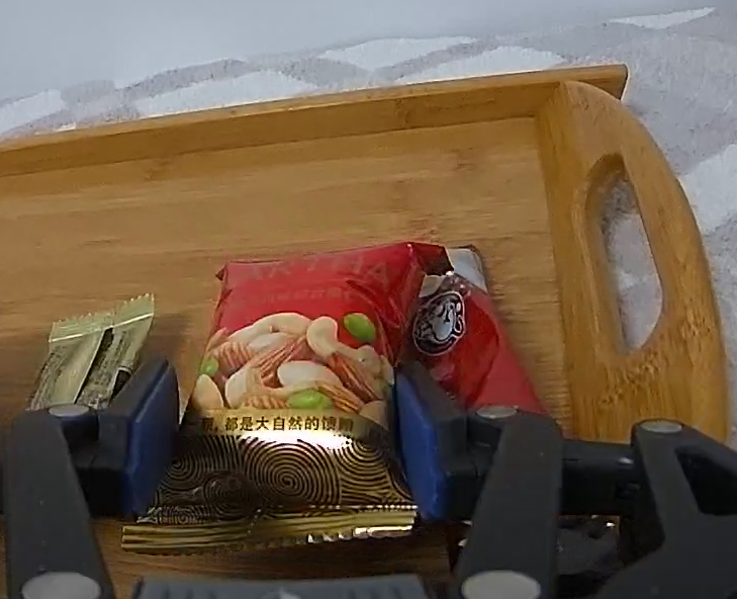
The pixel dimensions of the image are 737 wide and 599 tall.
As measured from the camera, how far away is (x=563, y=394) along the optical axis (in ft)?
0.646

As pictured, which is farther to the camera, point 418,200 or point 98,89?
point 98,89

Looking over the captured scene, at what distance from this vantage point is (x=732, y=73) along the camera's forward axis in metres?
0.351

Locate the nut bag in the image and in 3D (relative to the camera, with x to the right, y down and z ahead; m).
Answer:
(293, 389), at (-0.013, 0.016, 0.134)

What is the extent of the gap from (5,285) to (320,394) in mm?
205

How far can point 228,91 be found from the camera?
0.447m

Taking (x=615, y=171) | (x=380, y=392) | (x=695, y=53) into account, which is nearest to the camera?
(x=380, y=392)

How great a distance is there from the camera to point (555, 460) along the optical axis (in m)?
0.088

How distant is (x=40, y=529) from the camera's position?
67mm

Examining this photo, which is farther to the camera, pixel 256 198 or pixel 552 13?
pixel 552 13

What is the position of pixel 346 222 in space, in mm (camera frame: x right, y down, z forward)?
(-8, -28, 276)

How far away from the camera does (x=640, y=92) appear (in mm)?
345

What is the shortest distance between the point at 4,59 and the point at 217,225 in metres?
0.390

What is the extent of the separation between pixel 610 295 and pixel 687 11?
1.131 ft

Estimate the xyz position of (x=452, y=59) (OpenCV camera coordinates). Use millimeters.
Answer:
(52, -141, 433)

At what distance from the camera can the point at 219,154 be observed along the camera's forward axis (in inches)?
13.14

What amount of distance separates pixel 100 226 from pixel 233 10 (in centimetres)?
27.1

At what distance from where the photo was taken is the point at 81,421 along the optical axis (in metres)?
0.099
